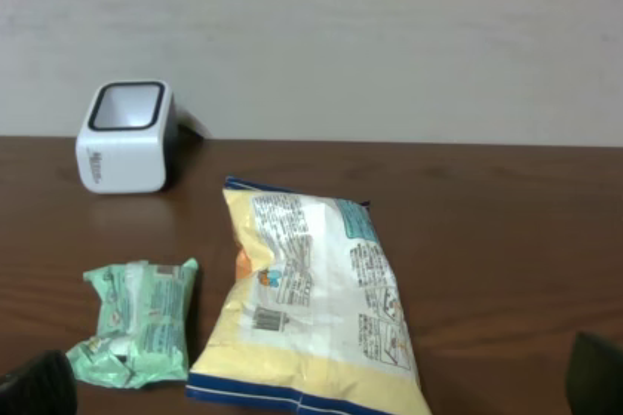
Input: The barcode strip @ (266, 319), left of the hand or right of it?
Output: The barcode strip @ (266, 319)? left.
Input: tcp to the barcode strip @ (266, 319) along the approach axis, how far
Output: The barcode strip @ (266, 319) is 0.145 meters ahead.
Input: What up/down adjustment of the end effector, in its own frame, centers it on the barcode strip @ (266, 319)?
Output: It's 0.093 meters down in the gripper's frame.
